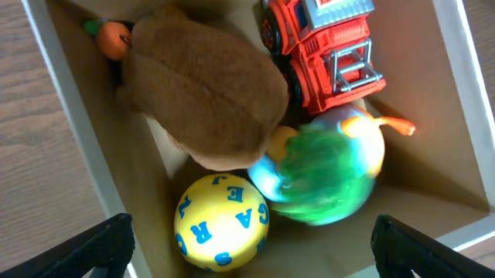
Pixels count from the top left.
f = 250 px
What side-to-side motion aligns the claw with the plush? Answer in centimeters. Spell it out.
left two centimetres

The distance from the gripper fingertips to the yellow ball seen at (222, 218) is what? Answer in centimeters. Spell it out.
five centimetres

Can you tell how far the plush is from the camera? Answer in centimeters. Spell it out.
twelve centimetres

Going by the picture from the wrist, should the gripper shift up or shift down to point at the plush?
up

